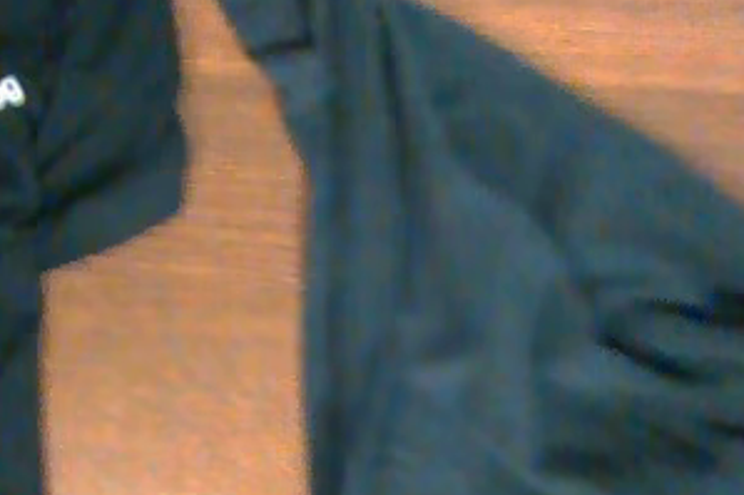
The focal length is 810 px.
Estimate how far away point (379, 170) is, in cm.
38.4
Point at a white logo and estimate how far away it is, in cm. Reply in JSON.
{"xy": [3, 95], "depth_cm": 38.0}
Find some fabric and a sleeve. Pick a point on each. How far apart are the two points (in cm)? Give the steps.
Fabric: at (628, 419), depth: about 37.1 cm
Sleeve: at (108, 148), depth: about 37.9 cm
Difference across the image: about 27.2 cm
Depth difference = 37.9 - 37.1 = 0.8 cm
Total distance = sqrt(difference across the image^2 + depth difference^2) = sqrt(27.2^2 + 0.8^2) = 27.2 cm
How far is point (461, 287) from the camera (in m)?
0.381
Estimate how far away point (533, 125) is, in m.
0.376
